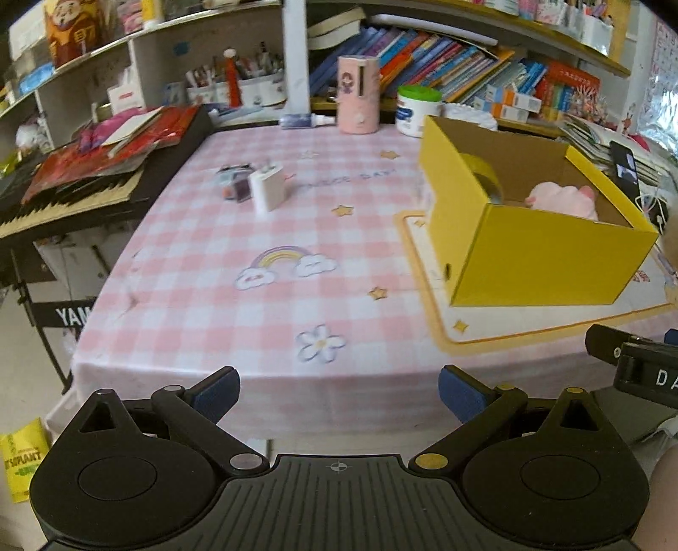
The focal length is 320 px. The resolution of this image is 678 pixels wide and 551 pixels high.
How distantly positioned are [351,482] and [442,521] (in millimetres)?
20

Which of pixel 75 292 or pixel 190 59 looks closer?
pixel 190 59

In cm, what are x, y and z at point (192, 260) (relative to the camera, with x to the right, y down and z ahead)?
(-16.9, -3.7, 33.3)

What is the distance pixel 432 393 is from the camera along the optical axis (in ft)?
0.86

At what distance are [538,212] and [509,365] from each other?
0.444ft

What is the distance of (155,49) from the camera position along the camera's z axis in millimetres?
552

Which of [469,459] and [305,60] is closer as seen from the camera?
[469,459]

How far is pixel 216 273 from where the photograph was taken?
31.9 cm

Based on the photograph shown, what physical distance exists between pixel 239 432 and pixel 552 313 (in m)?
0.35

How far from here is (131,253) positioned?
34.5 centimetres

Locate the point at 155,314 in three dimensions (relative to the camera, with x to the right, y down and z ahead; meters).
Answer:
(-0.186, 0.022, 0.280)

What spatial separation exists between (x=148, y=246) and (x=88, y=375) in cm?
18.1

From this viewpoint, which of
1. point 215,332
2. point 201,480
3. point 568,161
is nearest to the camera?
point 201,480

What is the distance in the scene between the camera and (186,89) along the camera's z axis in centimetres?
67.9

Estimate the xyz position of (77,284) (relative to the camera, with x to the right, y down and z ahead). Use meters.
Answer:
(-1.112, -0.035, 1.002)

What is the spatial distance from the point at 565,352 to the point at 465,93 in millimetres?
687

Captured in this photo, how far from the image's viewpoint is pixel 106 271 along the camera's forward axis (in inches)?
38.80

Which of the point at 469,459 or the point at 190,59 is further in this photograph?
the point at 190,59

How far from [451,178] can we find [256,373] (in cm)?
24.5

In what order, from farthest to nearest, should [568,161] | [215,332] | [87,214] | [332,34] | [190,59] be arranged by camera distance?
[190,59]
[332,34]
[87,214]
[568,161]
[215,332]

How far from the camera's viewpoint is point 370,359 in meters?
0.25

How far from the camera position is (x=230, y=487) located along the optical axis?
0.165 feet

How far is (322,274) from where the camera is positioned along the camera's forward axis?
12.48 inches
